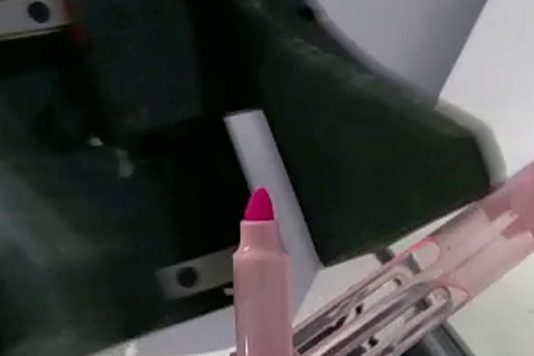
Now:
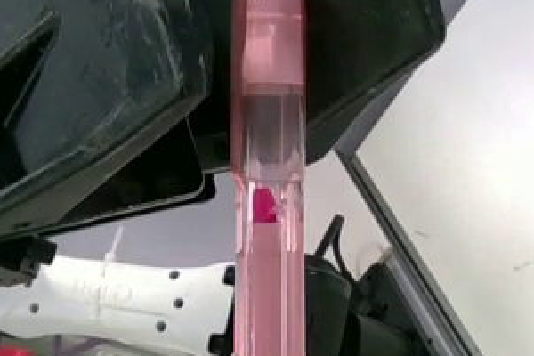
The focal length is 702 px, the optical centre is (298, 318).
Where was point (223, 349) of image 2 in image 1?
out of view
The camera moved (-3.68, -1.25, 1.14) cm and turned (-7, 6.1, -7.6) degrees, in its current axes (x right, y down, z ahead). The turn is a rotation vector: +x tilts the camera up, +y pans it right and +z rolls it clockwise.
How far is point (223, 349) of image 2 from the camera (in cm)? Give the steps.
Same point in image 1: out of view, so can't triangulate
Depth by eye ≈ 43.3 cm
